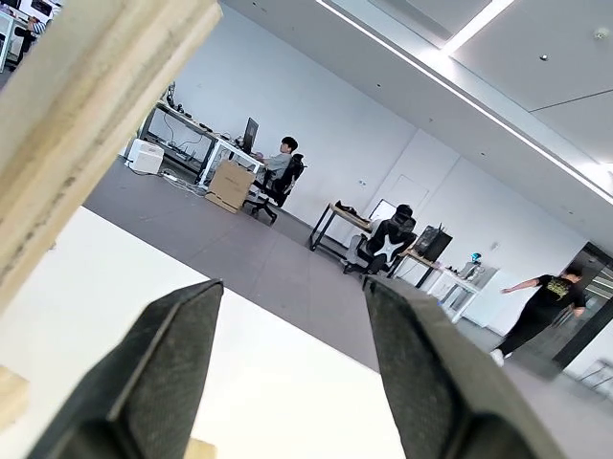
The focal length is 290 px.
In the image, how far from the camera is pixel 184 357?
7.2cm

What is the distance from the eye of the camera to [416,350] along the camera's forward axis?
2.51 inches

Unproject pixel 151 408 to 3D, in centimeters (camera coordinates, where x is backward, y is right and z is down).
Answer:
(-5.8, -3.0, 3.1)

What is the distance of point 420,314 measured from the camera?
0.07 m

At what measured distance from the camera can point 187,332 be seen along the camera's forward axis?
7.4 centimetres

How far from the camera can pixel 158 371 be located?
0.199 feet

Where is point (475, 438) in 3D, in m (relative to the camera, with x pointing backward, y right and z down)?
(-0.051, 0.030, 0.033)

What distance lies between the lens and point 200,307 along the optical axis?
8.2 cm

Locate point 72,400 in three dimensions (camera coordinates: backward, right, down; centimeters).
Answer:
(-5.1, -4.1, 2.6)

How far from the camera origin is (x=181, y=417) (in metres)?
0.07

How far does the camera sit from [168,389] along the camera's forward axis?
0.211 ft

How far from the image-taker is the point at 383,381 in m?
0.08
